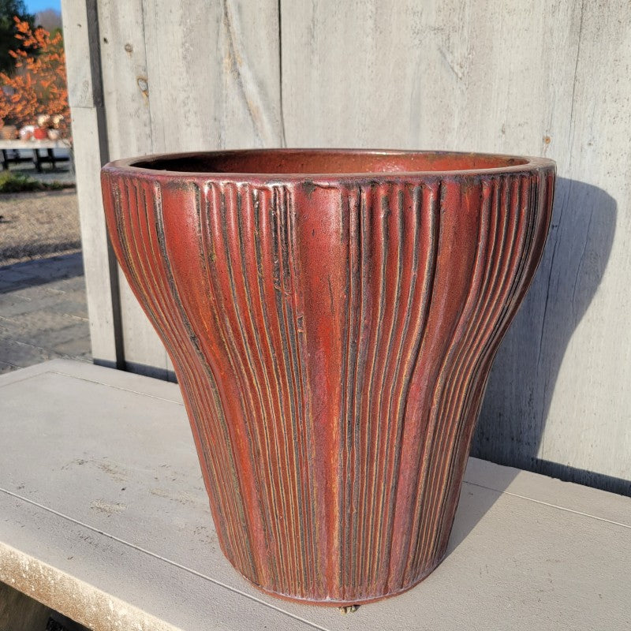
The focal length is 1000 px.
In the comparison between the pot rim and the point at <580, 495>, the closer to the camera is the pot rim.
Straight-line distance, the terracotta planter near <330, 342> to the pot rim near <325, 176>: 164 mm.
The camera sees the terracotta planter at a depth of 961 mm.
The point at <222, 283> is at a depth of 948 mm.
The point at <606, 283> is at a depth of 1381 mm.
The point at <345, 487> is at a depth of 1054 mm.
